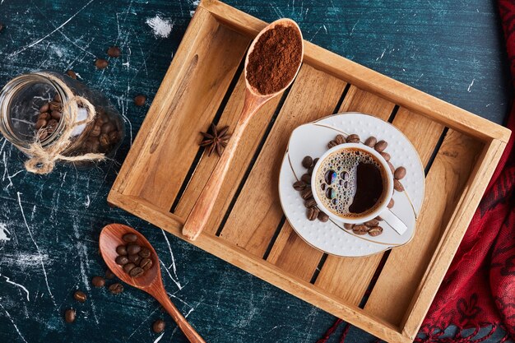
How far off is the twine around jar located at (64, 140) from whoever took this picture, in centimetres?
around 67.8 centimetres
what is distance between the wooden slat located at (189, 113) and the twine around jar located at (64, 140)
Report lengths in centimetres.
around 14.3 centimetres
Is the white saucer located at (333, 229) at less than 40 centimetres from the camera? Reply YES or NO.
NO
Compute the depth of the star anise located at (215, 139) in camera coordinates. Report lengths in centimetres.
around 76.2 centimetres
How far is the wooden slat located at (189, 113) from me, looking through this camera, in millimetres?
around 763 millimetres
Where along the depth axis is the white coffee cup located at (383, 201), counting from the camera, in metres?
around 0.721 metres
